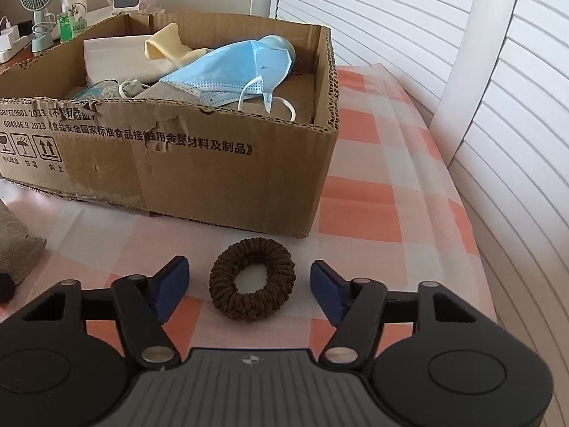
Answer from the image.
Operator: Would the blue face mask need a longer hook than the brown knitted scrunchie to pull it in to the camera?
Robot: yes
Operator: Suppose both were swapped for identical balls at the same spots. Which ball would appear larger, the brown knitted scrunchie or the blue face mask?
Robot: the brown knitted scrunchie
